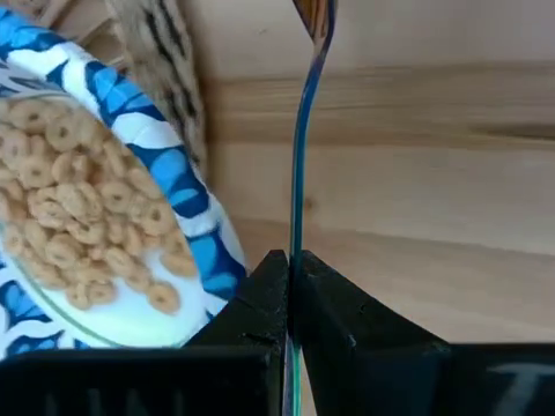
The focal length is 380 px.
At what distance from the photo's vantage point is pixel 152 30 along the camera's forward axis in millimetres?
131

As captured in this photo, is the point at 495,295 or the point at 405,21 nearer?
the point at 405,21

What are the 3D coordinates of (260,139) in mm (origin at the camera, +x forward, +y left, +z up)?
(148, 7, 27)

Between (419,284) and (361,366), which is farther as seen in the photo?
(419,284)

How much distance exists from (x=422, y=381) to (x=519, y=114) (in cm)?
10.9

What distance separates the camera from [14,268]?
7.31 inches

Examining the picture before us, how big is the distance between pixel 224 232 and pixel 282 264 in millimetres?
24

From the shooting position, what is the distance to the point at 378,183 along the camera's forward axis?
0.141 m

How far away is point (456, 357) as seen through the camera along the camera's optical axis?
1.47 inches

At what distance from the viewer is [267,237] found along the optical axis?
159 millimetres

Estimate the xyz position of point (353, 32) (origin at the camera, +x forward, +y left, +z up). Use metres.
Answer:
(0.123, -0.025, 0.057)

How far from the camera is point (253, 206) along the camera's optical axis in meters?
0.158

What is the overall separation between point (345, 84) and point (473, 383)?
0.364ft

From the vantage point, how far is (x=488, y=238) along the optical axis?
0.138m

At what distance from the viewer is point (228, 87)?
14.3cm

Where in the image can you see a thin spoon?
(297, 185)

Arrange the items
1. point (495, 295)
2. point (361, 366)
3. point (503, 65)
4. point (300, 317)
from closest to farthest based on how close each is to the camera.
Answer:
1. point (361, 366)
2. point (300, 317)
3. point (503, 65)
4. point (495, 295)

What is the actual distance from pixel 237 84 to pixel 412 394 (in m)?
0.122
